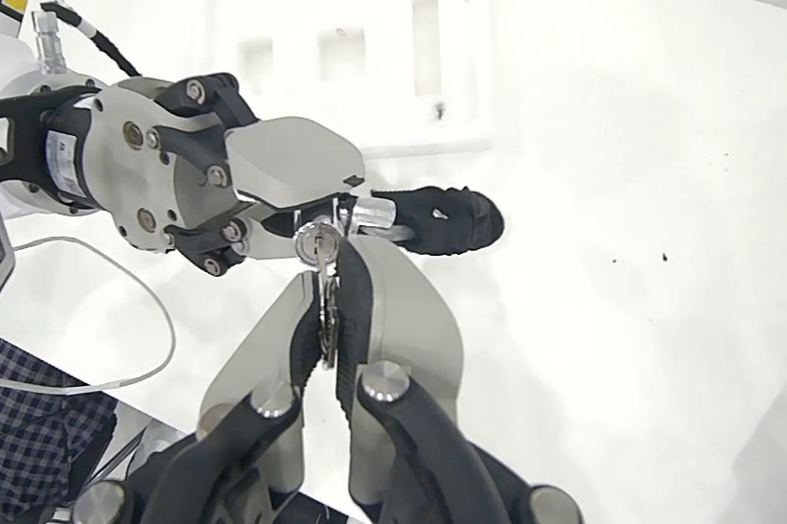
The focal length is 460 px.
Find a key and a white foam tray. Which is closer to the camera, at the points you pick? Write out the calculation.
Key: pixel (326, 321), depth: about 12.0 cm
White foam tray: pixel (458, 71), depth: about 43.0 cm
Depths: 12.0 < 43.0
Closer: key
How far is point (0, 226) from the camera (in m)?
0.16
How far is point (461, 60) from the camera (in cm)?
42.9
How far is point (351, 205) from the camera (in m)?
0.17
